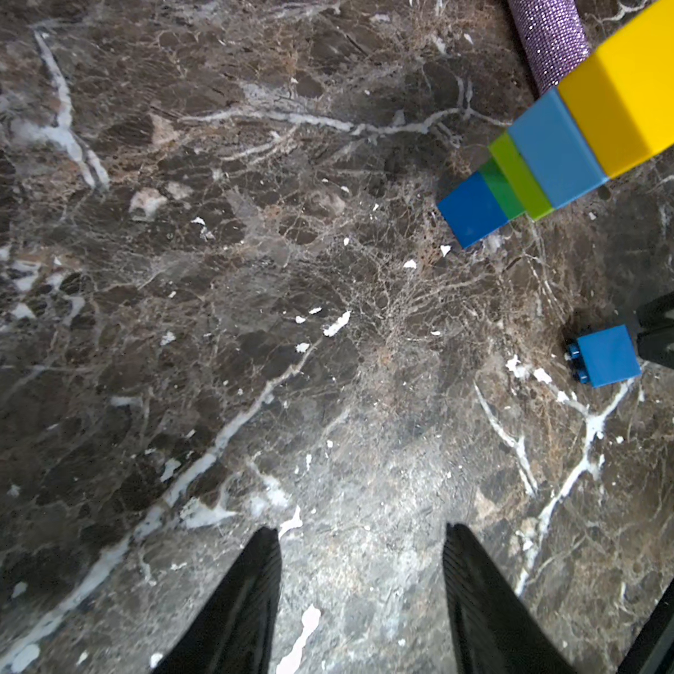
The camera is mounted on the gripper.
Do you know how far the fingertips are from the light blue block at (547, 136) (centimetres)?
12.7
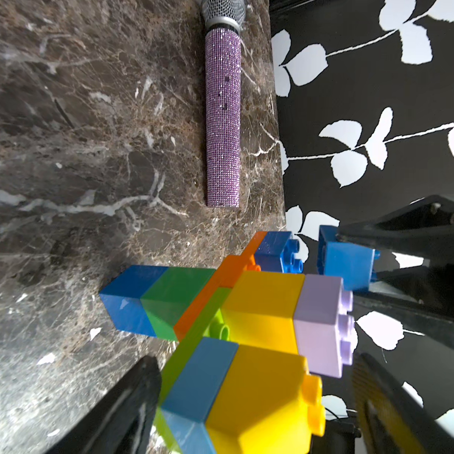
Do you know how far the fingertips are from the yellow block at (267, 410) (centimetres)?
1.7
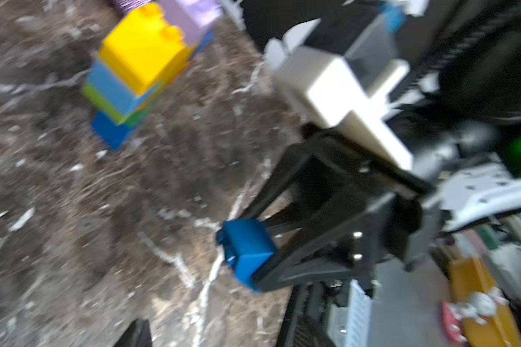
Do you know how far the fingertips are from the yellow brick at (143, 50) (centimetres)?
13.8
